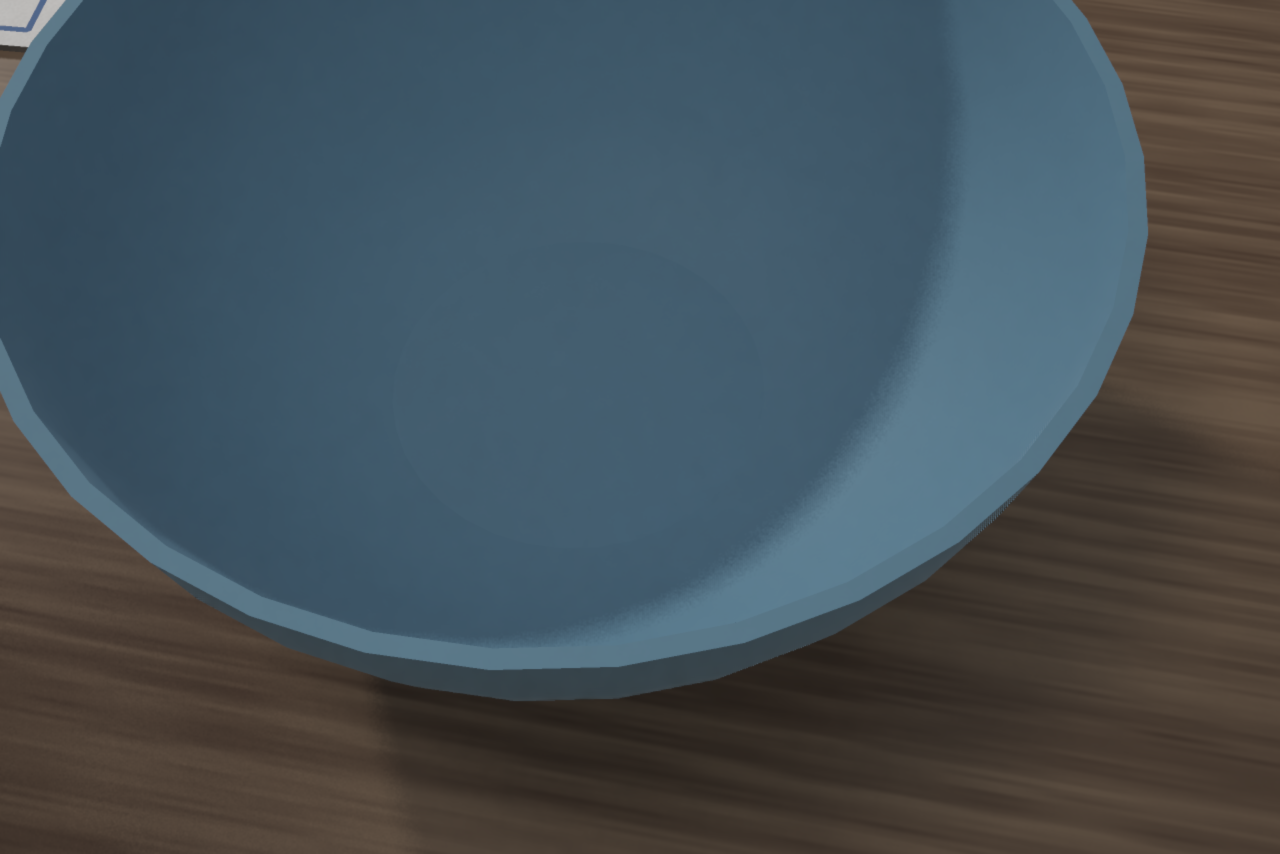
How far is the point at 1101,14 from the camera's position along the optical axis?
359mm

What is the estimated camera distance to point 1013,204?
264 millimetres

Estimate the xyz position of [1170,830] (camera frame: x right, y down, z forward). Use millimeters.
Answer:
(92, 70, 246)

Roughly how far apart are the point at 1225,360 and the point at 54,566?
0.795 feet

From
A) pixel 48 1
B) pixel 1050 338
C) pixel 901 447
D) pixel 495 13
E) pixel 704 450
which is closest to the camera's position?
pixel 1050 338

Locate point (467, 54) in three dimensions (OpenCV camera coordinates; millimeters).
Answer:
(-38, -81, 310)

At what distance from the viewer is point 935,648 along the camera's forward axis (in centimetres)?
26.5

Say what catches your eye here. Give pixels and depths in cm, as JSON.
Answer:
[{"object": "bowl", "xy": [559, 311], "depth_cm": 30.4}]

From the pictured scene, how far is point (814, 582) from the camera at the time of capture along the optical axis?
243 millimetres

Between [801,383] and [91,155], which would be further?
[801,383]

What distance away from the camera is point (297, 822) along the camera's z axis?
0.25 meters

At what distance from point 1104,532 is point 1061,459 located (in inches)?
0.70

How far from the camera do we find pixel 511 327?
0.990 ft

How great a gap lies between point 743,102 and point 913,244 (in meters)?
0.05

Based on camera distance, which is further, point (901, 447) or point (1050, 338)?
point (901, 447)

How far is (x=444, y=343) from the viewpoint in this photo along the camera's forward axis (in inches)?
11.79

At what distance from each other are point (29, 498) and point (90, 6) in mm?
98

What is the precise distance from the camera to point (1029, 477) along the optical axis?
0.645 ft
